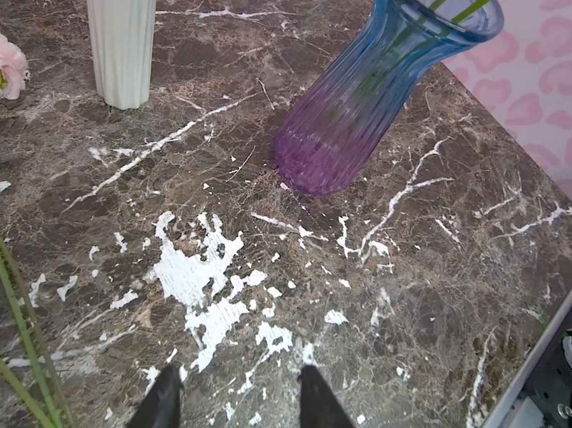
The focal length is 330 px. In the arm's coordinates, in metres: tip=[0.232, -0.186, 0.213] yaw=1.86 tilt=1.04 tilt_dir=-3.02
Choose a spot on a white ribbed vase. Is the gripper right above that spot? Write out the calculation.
White ribbed vase: pixel (121, 3)
Going straight down, the gripper lands at: (166, 400)
Error right in the picture: about -0.081 m
Error up in the picture: about 0.265 m
Picture right, in the arm's axes = (cos(yaw), sin(yaw)) = (cos(1.86), sin(1.86)) = (-0.285, 0.958)
Picture up, in the arm's axes = (-sin(yaw), cos(yaw)) = (-0.958, -0.285)
Move = error right * picture right + error up * picture up = -0.081 * (-0.285, 0.958) + 0.265 * (-0.958, -0.285) = (-0.231, -0.153) m
Goal = tip + move = (0.232, -0.186) + (-0.231, -0.153) = (0.001, -0.339) m
Length of the move = sqrt((-0.231)^2 + (-0.153)^2) = 0.277 m
Lined up (within 0.02 m)? 0.277 >= 0.02, so no
